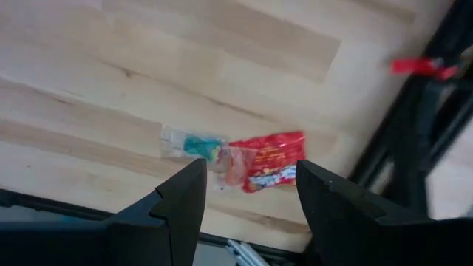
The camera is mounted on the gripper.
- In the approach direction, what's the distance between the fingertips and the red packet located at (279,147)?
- 0.144 meters forward.
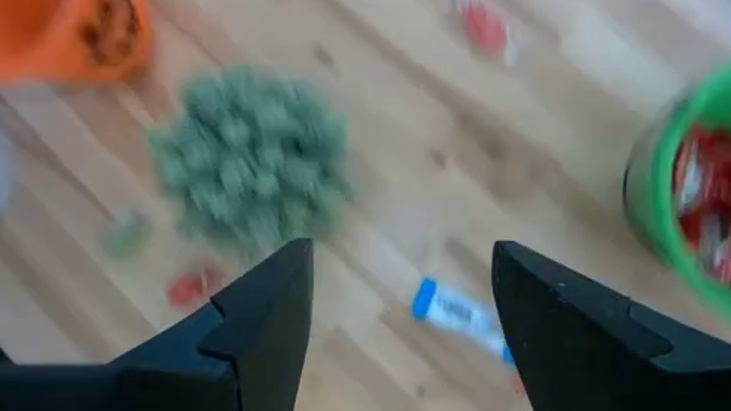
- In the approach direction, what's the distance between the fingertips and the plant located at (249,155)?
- 0.206 meters forward.
